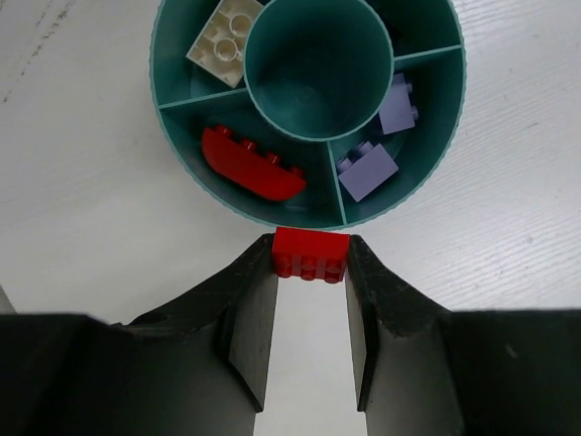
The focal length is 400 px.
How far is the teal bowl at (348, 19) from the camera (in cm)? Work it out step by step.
Real size ≈ 14.8 cm
Edges: (152, 90), (464, 90)
Size in the image = 464 - 152 = 312 px
Distance from the camera = focal length × real size / size in the image = 400 × 14.8 / 312 = 19.0 cm
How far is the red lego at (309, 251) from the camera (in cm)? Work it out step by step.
Real size ≈ 1.6 cm
Edges: (306, 280), (312, 232)
Size in the image = √((312 - 306)² + (280 - 232)²) = 48 px
Distance from the camera = focal length × real size / size in the image = 400 × 1.6 / 48 = 13.3 cm
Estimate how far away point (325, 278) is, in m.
0.133
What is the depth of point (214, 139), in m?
0.209
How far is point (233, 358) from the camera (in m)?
0.074
